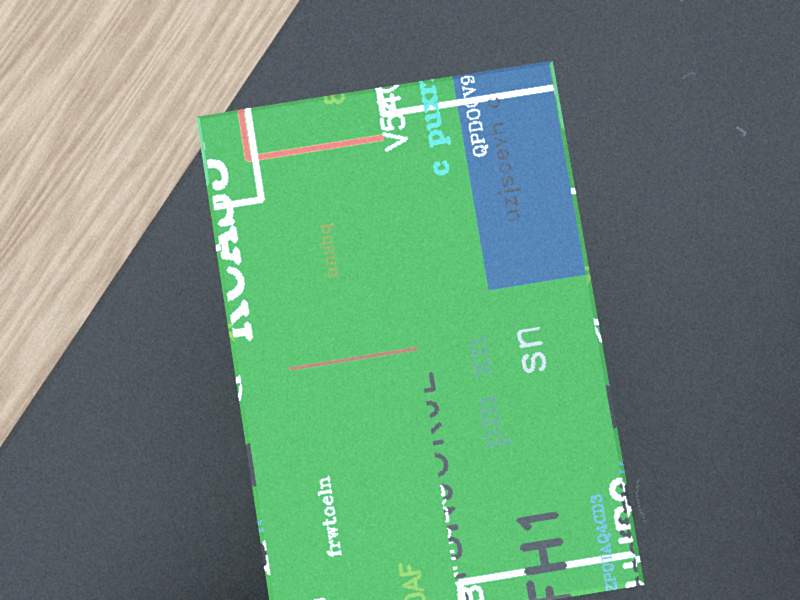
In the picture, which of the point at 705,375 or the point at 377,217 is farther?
the point at 705,375

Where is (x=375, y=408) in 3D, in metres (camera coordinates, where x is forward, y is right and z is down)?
(0.308, -0.004, 0.018)

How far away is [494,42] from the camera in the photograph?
0.479m

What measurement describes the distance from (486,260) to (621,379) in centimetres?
16.6

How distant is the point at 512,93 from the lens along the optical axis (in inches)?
12.36

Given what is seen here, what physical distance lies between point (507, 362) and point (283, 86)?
18.8 centimetres

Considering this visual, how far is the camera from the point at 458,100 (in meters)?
0.314

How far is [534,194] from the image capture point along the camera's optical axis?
0.312 metres

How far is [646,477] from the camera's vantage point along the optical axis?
1.527ft

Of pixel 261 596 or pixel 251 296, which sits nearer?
pixel 251 296

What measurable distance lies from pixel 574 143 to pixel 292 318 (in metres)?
0.184

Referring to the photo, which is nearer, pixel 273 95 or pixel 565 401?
pixel 565 401

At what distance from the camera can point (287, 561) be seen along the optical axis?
0.999 feet

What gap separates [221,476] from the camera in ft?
1.526

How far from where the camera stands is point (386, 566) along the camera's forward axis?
0.999 ft

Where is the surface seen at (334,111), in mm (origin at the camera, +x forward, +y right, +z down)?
(314, -11, -33)

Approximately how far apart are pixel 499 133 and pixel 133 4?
105.8cm
